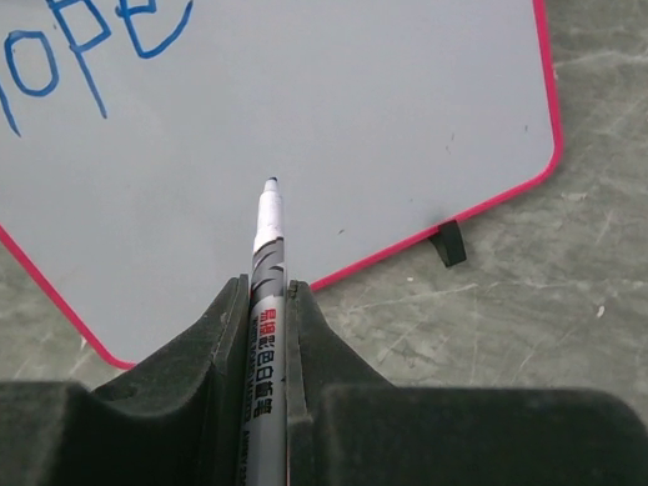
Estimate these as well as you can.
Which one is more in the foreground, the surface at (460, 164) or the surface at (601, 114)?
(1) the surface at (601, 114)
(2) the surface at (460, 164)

2

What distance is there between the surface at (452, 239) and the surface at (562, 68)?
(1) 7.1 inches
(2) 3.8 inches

1

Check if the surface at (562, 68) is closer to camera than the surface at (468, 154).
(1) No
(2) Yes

1

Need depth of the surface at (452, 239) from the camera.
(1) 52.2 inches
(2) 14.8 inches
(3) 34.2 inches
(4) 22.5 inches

2

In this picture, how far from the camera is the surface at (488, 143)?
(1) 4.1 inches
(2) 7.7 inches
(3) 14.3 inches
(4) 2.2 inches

3

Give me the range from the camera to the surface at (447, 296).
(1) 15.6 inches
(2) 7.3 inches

1

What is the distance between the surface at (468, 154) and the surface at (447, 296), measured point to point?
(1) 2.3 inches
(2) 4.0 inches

2

